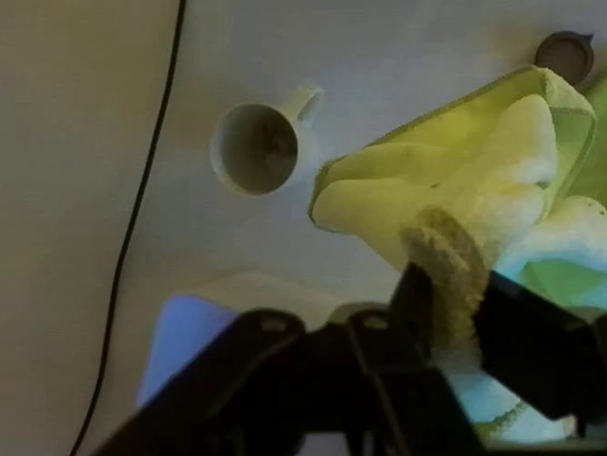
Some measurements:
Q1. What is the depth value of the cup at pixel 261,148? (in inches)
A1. 24.2 in

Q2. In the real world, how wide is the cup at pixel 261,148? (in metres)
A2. 0.090 m

